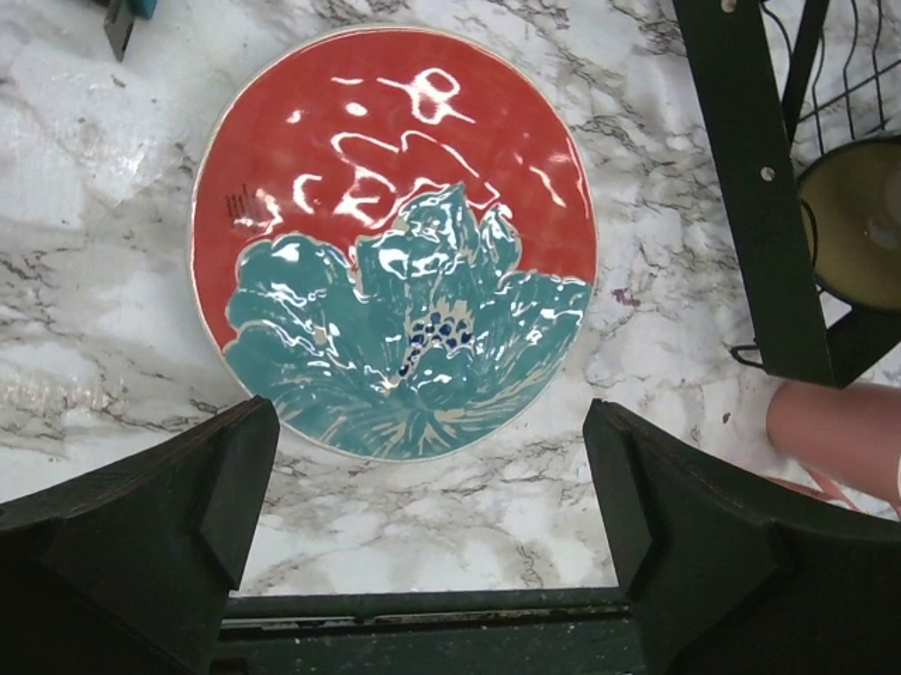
The approach-axis offset between the TCP and the dish rack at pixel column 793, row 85 is 21.2 centimetres.
Aligning the TCP with the dish rack requires a shift to the right.
